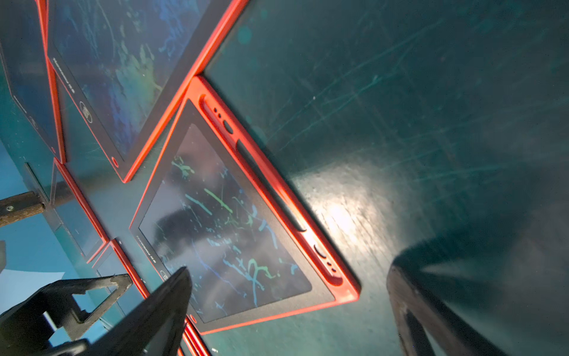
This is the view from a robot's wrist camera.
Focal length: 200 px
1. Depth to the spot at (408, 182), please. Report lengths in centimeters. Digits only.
7.8
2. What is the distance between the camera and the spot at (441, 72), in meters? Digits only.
0.064
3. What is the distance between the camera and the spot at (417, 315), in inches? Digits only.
3.0
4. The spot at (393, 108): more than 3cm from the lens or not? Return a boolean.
True
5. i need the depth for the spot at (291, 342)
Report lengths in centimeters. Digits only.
15.2
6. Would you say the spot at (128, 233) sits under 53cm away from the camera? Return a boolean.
True
